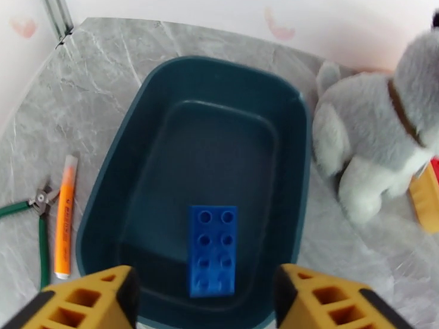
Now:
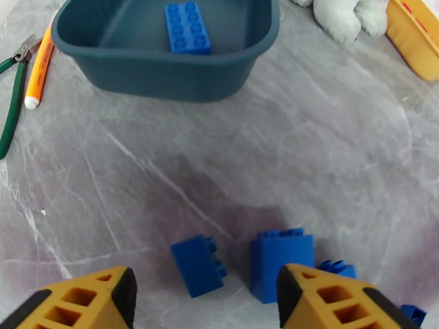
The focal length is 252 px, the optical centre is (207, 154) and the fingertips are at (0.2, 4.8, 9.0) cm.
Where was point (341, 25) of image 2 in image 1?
[360, 212]
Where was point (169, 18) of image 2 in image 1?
[194, 235]
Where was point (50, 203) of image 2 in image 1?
out of view
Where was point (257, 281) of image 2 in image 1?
out of view
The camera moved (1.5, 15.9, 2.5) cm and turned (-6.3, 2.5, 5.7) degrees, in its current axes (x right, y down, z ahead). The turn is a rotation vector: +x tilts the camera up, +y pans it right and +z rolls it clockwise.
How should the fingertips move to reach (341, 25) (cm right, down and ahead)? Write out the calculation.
In image 1: (360, 212)
Lens distortion: too large to triangulate
Estimated depth ≈ 21.2 cm
Right of the camera ≈ 14.4 cm
Down from the camera ≈ -13.9 cm
From the fingertips = (right, down, depth) − fingertips = (14.4, -13.9, 21.2) − (0.2, 4.8, 9.0) = (14.2, -18.7, 12.2) cm
Between the fingers? no
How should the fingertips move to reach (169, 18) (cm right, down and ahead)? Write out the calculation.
In image 1: (194, 235)
Lens distortion: too large to triangulate
Estimated depth ≈ 19.0 cm
Right of the camera ≈ -3.3 cm
Down from the camera ≈ -11.7 cm
From the fingertips = (right, down, depth) − fingertips = (-3.3, -11.7, 19.0) − (0.2, 4.8, 9.0) = (-3.5, -16.5, 10.0) cm
Between the fingers? no
